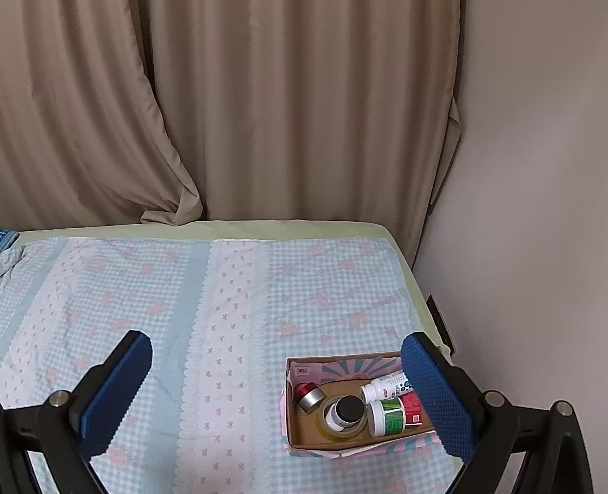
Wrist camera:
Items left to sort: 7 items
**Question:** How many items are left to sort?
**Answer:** 7 items

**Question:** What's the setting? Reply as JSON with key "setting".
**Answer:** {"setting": "bedroom"}

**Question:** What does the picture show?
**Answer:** An open gripper is over a bed with a patterned cover, where a small open box holds several bottles and containers, with brown curtains behind.

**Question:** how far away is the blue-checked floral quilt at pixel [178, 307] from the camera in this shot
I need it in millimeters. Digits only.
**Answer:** 697

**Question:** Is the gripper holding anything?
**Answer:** No, the gripper is open and holding nothing.

